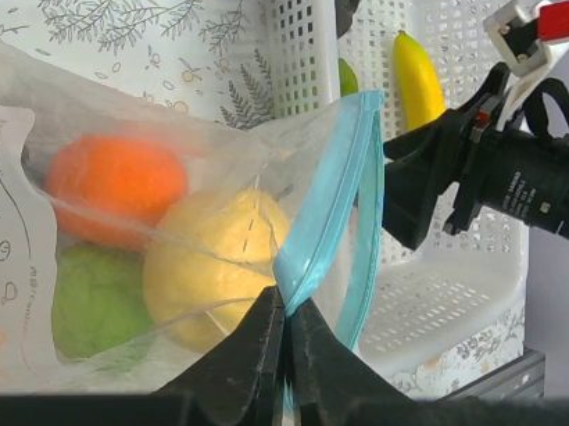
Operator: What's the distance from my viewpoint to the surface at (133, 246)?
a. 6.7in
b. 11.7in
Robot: b
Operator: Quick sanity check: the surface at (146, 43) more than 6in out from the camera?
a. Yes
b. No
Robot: a
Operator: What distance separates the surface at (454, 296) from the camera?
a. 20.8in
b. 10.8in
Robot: a
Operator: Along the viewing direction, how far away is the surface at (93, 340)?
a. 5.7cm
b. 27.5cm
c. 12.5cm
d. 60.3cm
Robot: b
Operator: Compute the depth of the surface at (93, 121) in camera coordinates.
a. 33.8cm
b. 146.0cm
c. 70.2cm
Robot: a
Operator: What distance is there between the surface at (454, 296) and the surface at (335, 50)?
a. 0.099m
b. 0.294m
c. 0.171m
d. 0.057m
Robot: b
